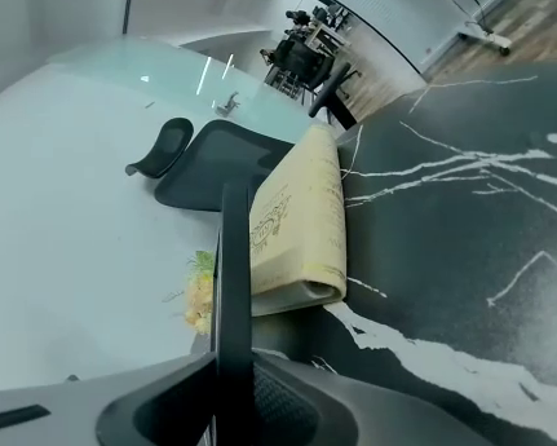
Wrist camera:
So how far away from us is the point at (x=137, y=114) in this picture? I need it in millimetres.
approx. 839mm
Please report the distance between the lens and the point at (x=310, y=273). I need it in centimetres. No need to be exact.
approx. 13cm
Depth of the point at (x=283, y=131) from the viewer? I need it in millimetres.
approx. 1198mm
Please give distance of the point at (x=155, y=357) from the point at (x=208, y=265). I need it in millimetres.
approx. 429mm
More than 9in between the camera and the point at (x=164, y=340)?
yes
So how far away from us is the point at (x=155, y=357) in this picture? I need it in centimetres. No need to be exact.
approx. 43cm
